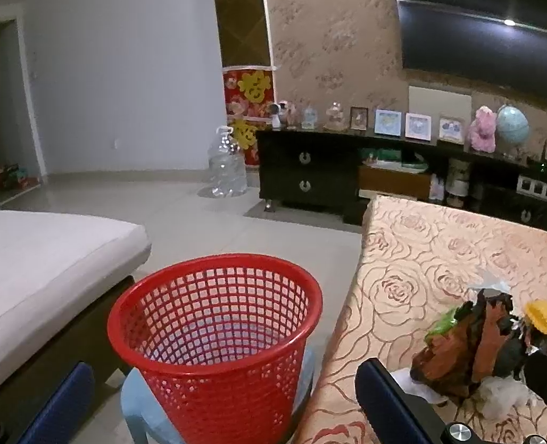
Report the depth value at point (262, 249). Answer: Around 1.403 m.
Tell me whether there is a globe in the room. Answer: Yes, there is a globe on the dark cabinet.
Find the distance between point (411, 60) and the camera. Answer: Around 1.476 m.
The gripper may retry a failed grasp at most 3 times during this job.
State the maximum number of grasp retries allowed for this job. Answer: The gripper may retry a failed grasp at most 3 times.
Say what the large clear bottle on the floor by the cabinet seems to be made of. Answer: It seems to be made of clear plastic.
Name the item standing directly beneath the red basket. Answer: A light blue stool
